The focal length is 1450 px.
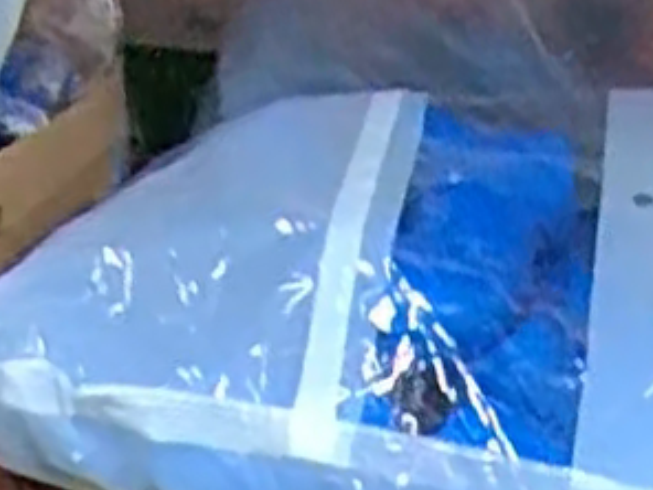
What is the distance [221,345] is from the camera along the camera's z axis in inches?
21.60

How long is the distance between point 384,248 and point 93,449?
0.135 m

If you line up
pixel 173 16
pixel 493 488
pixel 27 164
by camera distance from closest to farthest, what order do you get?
pixel 493 488
pixel 27 164
pixel 173 16

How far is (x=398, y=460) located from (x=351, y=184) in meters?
0.130

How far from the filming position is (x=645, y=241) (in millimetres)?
582

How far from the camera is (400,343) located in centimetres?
53.5

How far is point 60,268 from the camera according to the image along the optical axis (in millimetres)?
561

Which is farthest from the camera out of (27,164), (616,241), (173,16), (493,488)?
(173,16)

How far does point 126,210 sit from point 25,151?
88 millimetres

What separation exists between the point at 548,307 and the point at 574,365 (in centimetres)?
3.6

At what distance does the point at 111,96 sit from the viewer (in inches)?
28.06

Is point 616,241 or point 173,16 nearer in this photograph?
point 616,241

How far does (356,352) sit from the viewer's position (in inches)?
21.10

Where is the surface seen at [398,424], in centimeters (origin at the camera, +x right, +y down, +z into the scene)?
(2.6, 6.5, 52.5)

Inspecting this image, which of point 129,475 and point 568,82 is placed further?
point 568,82

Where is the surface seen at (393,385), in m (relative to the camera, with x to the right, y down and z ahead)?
(0.025, 0.052, 0.535)

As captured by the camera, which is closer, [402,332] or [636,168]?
[402,332]

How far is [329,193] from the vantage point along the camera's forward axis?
1.932 ft

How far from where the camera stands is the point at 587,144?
663mm

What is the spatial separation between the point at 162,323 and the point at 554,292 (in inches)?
6.00

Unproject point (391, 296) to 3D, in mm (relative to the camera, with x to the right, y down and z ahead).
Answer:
(24, 20, 546)

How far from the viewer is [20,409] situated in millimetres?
523

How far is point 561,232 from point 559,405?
9.6 centimetres
